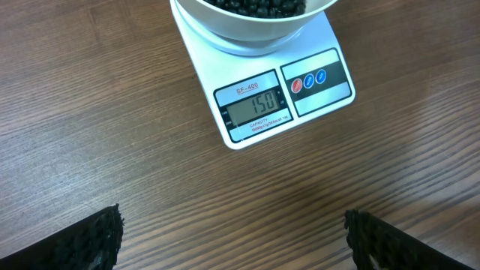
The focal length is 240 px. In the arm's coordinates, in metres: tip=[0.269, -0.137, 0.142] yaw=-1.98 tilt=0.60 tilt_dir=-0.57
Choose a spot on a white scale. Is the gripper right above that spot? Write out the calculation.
White scale: pixel (271, 91)
Going straight down, the gripper lands at: (222, 188)
Gap right in the image: about 0.045 m
Gap up in the image: about 0.097 m
Image right, in the arm's axes = (cos(yaw), sin(yaw)) = (cos(-1.98), sin(-1.98)) = (-0.398, -0.917)
Image up, in the arm's axes = (-sin(yaw), cos(yaw)) = (0.917, -0.398)
Move = gap right * image right + gap up * image up = 0.045 * (-0.398, -0.917) + 0.097 * (0.917, -0.398) = (0.071, -0.080) m
Target = tip + move = (0.269, -0.137) + (0.071, -0.080) = (0.340, -0.217) m
Distance to move = sqrt(0.071^2 + (-0.080)^2) = 0.107 m
Lined up (within 0.02 m)? 0.107 >= 0.02, so no
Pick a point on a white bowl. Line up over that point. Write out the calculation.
White bowl: pixel (238, 27)
Going straight down, the gripper lands at: (222, 188)
Gap right in the image: about 0.005 m
Gap up in the image: about 0.121 m
Image right, in the arm's axes = (cos(yaw), sin(yaw)) = (cos(-1.98), sin(-1.98)) = (-0.398, -0.917)
Image up, in the arm's axes = (-sin(yaw), cos(yaw)) = (0.917, -0.398)
Move = gap right * image right + gap up * image up = 0.005 * (-0.398, -0.917) + 0.121 * (0.917, -0.398) = (0.109, -0.053) m
Target = tip + move = (0.269, -0.137) + (0.109, -0.053) = (0.378, -0.190) m
Distance to move = sqrt(0.109^2 + (-0.053)^2) = 0.121 m
Lined up before the move (within 0.02 m)? 0.121 >= 0.02, so no
